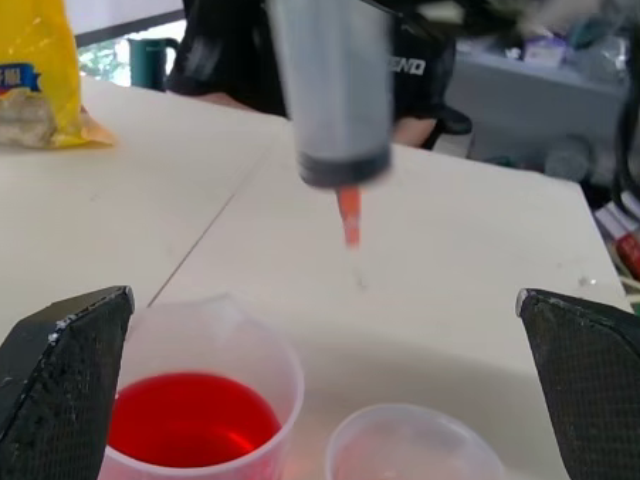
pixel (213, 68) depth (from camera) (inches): 37
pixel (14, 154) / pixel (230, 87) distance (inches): 19
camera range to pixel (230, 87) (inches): 38
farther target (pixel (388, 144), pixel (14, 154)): pixel (14, 154)
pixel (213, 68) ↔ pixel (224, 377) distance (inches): 31
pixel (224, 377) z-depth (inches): 10
